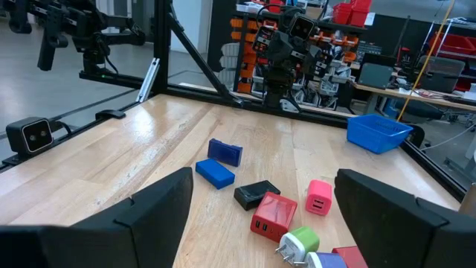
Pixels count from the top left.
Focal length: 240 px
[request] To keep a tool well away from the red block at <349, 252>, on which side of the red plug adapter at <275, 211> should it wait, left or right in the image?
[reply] left
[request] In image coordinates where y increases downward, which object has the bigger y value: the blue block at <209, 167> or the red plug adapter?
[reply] the red plug adapter
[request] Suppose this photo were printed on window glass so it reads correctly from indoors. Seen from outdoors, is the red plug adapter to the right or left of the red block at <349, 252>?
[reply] right
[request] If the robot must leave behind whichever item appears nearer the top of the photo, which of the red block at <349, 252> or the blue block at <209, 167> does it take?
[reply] the red block
